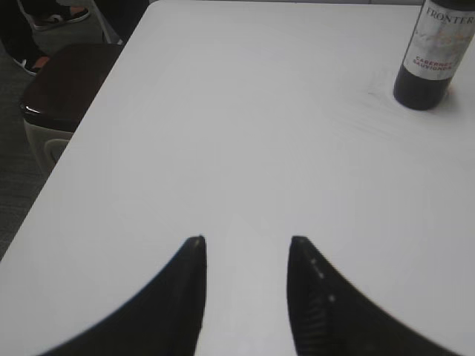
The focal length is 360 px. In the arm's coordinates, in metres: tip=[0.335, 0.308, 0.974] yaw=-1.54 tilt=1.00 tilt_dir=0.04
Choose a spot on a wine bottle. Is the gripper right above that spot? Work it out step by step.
Wine bottle: pixel (444, 30)
Spot straight below the gripper: below the image
Error right in the image ≈ 0.200 m
Error up in the image ≈ 0.290 m
Image right, in the arm's axes = (cos(yaw), sin(yaw)) = (cos(-1.54), sin(-1.54)) = (0.031, -1.000)
Image up, in the arm's axes = (-sin(yaw), cos(yaw)) = (1.000, 0.031)
Move = error right · image right + error up · image up = 0.200 · (0.031, -1.000) + 0.290 · (1.000, 0.031) = (0.296, -0.191) m
Target = tip + move = (0.335, 0.308) + (0.296, -0.191) = (0.631, 0.117) m
Length of the move = √(0.296² + (-0.191)²) = 0.352 m
Lined up (within 0.02 m)? 0.352 ≥ 0.02, so no
